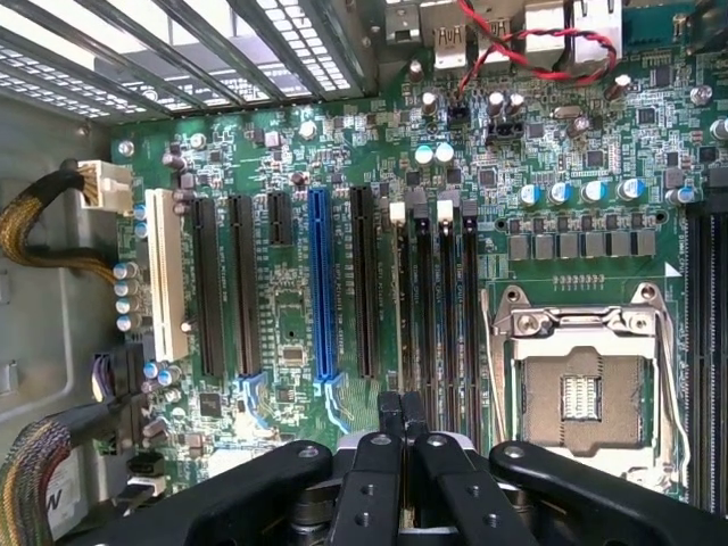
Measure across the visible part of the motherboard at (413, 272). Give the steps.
True span ~ 26.9 cm
Edges: (118, 272), (688, 272)
Apparent span = 688 - 118 = 570 px
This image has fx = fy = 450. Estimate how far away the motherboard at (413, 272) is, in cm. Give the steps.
Depth = focal length * true span / apparent span = 450 * 26.9 / 570 = 21.2 cm
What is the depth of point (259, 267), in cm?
22.5
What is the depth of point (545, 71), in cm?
18.9
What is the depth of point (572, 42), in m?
0.17
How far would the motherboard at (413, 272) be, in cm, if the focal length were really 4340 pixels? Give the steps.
Depth = focal length * true span / apparent span = 4340 * 26.9 / 570 = 204.8 cm
